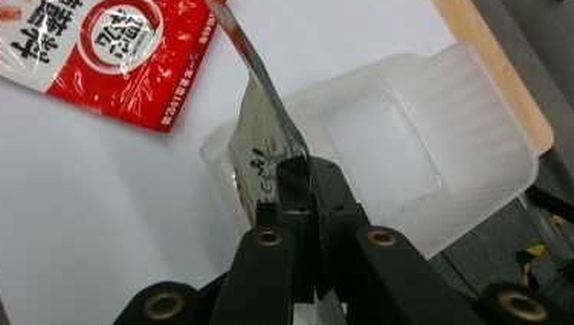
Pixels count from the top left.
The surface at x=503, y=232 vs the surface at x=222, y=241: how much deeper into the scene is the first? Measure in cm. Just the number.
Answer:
88.6
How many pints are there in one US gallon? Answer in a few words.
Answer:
Eight pints
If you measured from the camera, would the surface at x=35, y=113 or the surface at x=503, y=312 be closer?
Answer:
surface at x=503, y=312
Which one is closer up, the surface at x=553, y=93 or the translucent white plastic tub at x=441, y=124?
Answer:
translucent white plastic tub at x=441, y=124
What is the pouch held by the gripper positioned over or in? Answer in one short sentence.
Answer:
It is over a translucent plastic tub.
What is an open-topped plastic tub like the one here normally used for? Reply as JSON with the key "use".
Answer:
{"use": "holding or storing items"}
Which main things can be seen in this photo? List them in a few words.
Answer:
black gripper, two packets, plastic tub, white table
